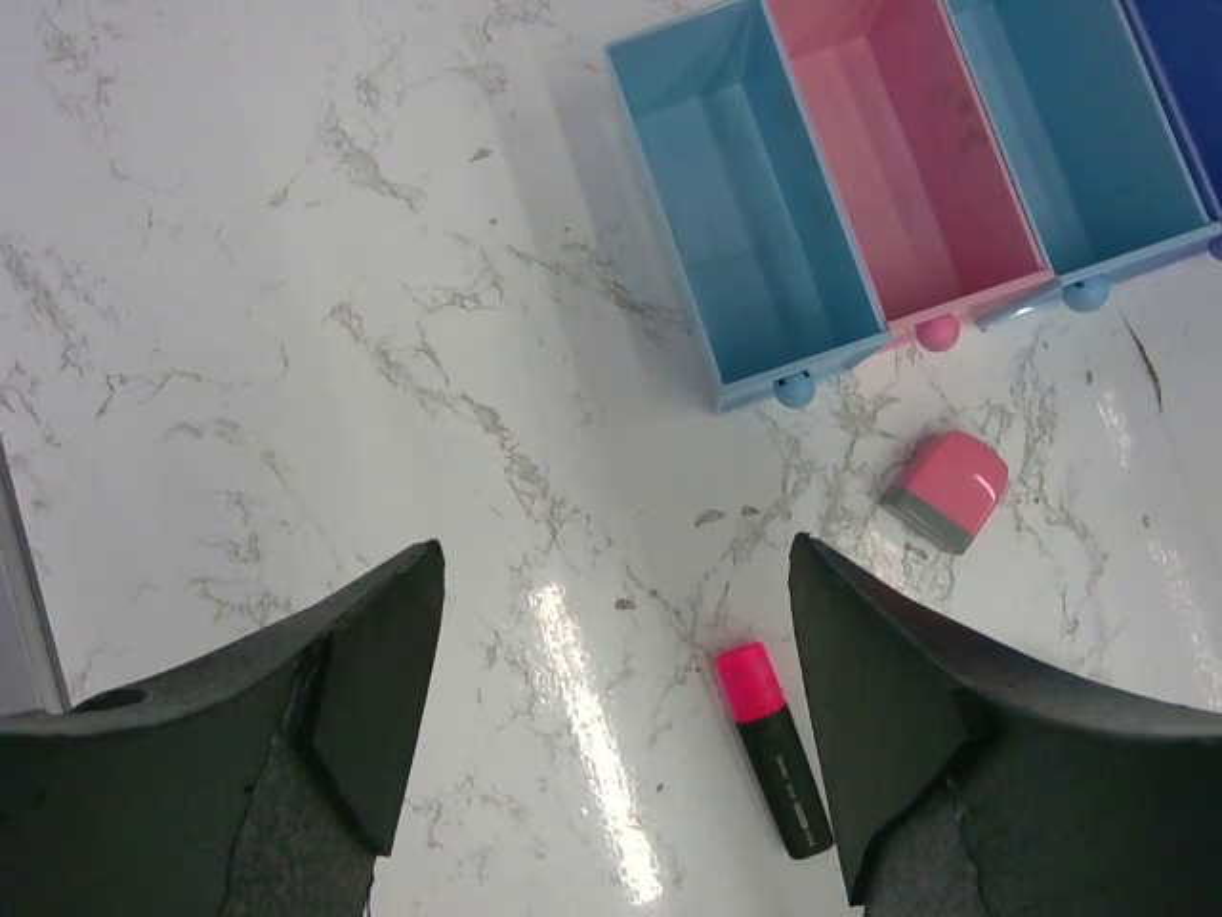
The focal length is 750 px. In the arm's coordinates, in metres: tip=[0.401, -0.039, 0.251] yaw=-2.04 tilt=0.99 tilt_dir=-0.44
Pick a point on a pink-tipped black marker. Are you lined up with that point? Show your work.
Pink-tipped black marker: pixel (745, 669)
Going straight down, the gripper lands at: (641, 550)
Gap right in the picture ≈ 0.051 m
Gap up in the picture ≈ -0.058 m
Picture right, in the arm's axes = (cos(yaw), sin(yaw)) = (cos(-2.04), sin(-2.04)) = (-0.452, -0.892)
Picture up, in the arm's axes = (-sin(yaw), cos(yaw)) = (0.892, -0.452)
Move = gap right × picture right + gap up × picture up = 0.051 × (-0.452, -0.892) + (-0.058) × (0.892, -0.452) = (-0.075, -0.019) m
New position = tip + move = (0.401, -0.039) + (-0.075, -0.019) = (0.326, -0.058) m
Distance to move = √((-0.075)² + (-0.019)²) = 0.077 m
Lined up (within 0.02 m)? 0.077 ≥ 0.02, so no
